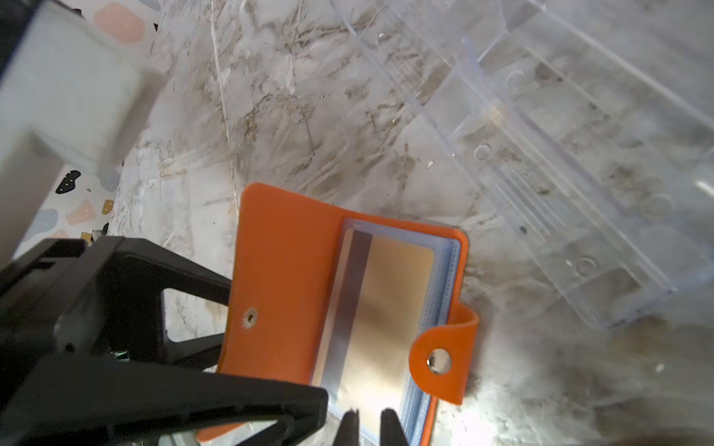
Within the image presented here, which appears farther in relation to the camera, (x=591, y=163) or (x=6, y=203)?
(x=591, y=163)

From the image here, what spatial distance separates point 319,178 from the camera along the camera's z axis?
0.220 metres

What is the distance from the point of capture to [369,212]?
0.187 m

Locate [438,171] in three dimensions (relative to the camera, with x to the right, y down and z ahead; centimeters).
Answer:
(4.1, -2.4, 16.2)

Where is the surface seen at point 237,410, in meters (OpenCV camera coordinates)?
(-0.035, 0.052, 0.094)

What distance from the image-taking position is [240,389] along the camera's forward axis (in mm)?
95

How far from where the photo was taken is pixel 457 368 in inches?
4.94

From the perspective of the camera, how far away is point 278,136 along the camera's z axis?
25.7 cm

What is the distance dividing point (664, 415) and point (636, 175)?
0.075 m

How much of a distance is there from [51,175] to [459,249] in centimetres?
14.3

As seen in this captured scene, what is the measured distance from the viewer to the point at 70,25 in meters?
0.074

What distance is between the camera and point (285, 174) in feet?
0.804

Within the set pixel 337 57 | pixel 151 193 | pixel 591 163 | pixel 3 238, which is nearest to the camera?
pixel 3 238

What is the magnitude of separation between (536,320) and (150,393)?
0.426ft

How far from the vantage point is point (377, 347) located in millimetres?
155

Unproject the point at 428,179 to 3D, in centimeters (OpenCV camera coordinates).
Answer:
(3.7, -2.0, 16.5)

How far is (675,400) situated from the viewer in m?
0.094

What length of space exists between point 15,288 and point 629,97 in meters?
0.211

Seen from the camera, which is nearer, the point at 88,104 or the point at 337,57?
the point at 88,104

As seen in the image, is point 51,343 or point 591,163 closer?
point 51,343

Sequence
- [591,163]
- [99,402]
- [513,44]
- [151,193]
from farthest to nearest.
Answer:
[151,193]
[513,44]
[591,163]
[99,402]

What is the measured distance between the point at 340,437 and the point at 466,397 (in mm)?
81

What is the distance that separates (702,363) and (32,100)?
188 mm
